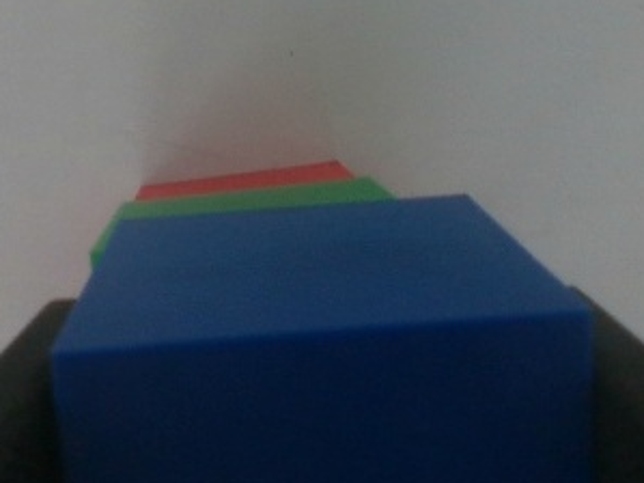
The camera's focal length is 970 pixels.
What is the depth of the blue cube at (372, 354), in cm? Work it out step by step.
Real size ≈ 5.5 cm
Endpoints: (52, 358), (588, 352)
Size in pixels = √((588 − 52)² + (358 − 352)²) = 536 px
Distance = focal length × real size / size in pixels = 970 × 5.5 / 536 = 10.0 cm
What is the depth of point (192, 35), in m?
0.25
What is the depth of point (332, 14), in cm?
25.2
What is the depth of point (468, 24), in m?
0.26
